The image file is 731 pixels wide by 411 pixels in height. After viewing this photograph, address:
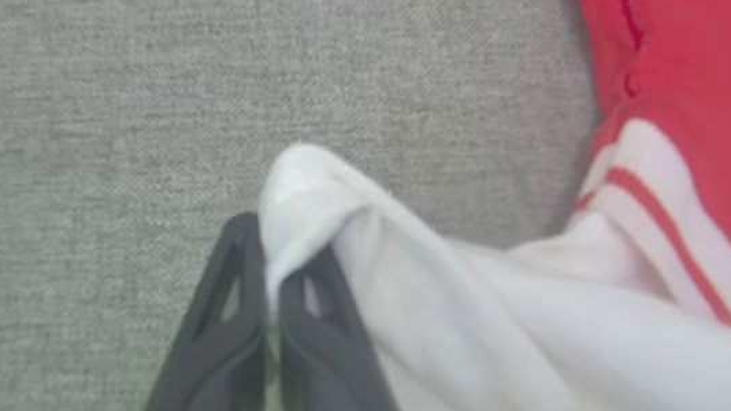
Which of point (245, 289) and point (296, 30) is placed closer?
point (245, 289)

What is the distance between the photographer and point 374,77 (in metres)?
0.124

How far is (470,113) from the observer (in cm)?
12.4

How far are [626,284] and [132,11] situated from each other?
0.099 meters

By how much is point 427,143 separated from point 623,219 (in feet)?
0.113

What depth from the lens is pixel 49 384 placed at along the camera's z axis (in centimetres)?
9.8

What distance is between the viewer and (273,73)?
122 millimetres

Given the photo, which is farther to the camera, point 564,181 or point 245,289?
point 564,181

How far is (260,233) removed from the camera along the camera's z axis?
9.3cm

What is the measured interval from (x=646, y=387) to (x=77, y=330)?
82 mm

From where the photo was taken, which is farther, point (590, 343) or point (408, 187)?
point (408, 187)

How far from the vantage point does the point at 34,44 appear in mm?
119

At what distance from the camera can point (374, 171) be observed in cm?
11.6

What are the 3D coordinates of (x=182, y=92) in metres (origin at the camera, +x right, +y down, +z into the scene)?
(-0.033, -0.020, 0.118)

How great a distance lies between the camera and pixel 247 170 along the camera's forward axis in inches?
4.48

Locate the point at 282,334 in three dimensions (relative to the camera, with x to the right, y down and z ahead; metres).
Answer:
(-0.010, 0.016, 0.081)

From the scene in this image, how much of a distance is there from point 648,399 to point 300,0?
90 millimetres
